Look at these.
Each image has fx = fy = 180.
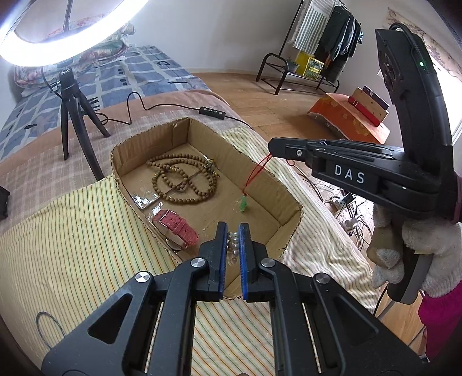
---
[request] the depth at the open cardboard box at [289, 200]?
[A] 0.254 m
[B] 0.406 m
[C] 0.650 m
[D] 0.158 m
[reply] A
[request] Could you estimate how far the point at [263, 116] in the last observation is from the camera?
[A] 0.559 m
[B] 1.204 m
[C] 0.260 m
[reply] B
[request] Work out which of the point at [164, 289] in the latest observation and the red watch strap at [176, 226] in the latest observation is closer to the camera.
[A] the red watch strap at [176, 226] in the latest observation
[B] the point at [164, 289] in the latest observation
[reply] B
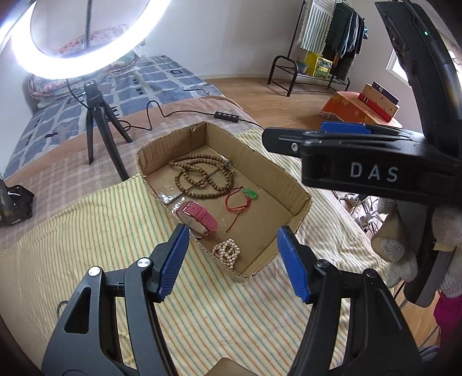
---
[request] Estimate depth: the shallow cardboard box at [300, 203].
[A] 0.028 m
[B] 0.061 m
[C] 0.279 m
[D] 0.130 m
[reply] C
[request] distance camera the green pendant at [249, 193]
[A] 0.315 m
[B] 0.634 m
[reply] A
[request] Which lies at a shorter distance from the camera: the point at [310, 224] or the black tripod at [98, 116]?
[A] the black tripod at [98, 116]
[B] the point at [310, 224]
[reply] A
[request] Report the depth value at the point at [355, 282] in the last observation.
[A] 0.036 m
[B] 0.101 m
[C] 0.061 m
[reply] C
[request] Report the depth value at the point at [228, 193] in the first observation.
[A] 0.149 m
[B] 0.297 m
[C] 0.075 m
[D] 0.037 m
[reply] B
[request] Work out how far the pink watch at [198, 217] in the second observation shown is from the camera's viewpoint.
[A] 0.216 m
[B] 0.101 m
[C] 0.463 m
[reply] A
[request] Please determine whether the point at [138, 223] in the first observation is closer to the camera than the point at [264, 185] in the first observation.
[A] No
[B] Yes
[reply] B
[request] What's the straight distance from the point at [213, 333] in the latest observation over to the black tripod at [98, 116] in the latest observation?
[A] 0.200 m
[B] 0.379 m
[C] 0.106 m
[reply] B
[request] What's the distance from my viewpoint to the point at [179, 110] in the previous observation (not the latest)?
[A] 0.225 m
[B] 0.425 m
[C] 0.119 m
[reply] B
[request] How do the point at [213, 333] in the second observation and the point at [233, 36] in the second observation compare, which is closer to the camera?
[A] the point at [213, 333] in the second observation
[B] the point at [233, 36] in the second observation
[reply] A
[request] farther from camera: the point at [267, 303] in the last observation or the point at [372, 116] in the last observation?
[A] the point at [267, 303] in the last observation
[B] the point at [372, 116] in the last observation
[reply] B
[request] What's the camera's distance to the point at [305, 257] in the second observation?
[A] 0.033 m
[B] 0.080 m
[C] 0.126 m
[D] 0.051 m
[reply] B
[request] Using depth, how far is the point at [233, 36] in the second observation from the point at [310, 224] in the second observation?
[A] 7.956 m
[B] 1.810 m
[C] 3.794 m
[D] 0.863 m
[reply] B
